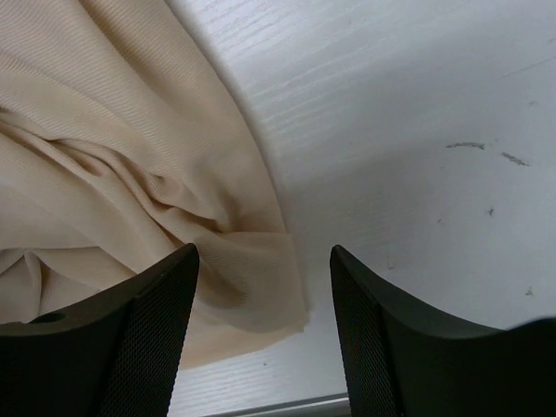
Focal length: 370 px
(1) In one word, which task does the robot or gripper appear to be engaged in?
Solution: Folding
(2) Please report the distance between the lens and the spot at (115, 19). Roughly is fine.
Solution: about 14 centimetres
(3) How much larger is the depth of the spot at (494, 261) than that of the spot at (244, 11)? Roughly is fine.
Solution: about 4 centimetres
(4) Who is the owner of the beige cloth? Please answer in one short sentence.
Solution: The photo does not show who owns the cloth.
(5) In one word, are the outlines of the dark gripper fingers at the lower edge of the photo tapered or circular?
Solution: Tapered
